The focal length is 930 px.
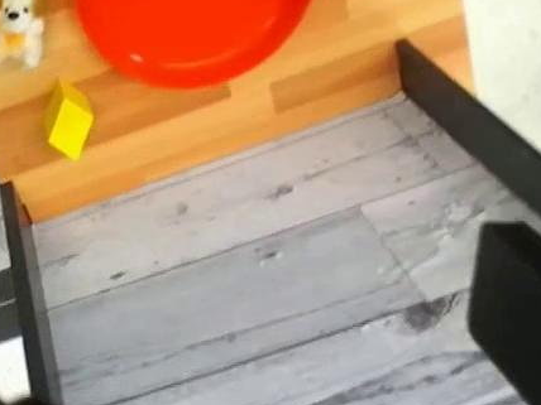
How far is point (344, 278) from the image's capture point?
0.626m

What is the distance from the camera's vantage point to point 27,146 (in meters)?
0.719

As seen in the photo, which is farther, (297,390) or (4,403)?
(297,390)

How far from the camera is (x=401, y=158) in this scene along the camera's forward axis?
72.4 cm

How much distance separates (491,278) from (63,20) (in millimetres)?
558

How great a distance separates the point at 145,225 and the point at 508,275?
578mm

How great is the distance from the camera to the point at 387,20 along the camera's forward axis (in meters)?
0.754

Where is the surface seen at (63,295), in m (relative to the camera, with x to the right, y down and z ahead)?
(-0.150, 0.069, 0.669)

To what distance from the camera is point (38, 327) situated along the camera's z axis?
0.595m

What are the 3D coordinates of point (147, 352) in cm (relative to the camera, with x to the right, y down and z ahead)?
(-8.0, 9.8, 60.5)

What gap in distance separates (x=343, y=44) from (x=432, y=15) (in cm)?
7.3

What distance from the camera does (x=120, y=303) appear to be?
652 mm

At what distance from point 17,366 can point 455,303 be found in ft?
1.085

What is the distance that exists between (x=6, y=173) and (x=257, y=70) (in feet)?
0.711

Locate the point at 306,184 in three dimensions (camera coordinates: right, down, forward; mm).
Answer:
(25, -14, 721)

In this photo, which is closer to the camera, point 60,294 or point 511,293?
point 511,293

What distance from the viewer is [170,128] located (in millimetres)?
747

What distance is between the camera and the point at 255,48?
2.348 feet

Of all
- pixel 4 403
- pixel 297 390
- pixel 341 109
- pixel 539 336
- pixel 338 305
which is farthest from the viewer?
pixel 341 109

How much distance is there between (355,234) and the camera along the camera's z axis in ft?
2.172

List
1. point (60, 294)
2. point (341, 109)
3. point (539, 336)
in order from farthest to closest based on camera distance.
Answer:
point (341, 109) > point (60, 294) > point (539, 336)

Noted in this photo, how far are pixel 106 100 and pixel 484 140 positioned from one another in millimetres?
274
